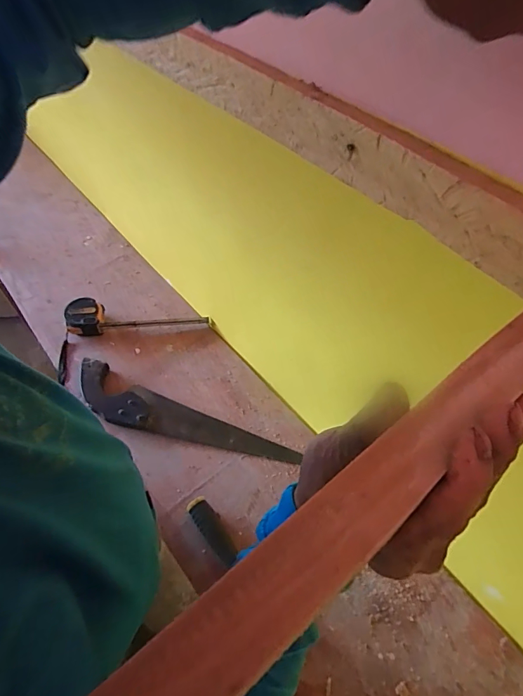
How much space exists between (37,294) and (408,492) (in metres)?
0.964

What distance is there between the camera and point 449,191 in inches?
12.82

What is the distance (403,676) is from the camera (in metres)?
0.535

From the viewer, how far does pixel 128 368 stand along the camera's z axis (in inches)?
32.03

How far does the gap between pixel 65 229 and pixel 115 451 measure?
875mm

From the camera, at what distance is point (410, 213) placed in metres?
0.362

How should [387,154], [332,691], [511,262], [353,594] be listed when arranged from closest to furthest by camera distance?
[511,262] → [387,154] → [332,691] → [353,594]

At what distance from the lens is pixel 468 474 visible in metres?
0.161

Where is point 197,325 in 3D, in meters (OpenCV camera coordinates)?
(-0.138, -0.048, 0.890)

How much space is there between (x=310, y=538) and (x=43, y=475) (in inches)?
7.47

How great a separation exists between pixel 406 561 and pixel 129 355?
733 millimetres

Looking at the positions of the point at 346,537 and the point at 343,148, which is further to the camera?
the point at 343,148

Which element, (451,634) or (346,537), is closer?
(346,537)

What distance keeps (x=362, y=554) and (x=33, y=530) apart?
196 mm

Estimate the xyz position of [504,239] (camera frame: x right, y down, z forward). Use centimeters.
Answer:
(17.9, -8.0, 30.7)

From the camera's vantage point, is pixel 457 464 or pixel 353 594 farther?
pixel 353 594

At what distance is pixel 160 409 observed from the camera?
75.5cm

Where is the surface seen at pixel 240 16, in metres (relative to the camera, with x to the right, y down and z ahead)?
(-0.012, -0.183, 0.230)

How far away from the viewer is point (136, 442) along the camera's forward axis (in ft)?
2.362

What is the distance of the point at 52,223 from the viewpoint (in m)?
1.099

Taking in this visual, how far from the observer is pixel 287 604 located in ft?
0.442

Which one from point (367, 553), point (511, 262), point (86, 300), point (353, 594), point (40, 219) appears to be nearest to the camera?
point (367, 553)

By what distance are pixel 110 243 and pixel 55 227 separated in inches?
6.35
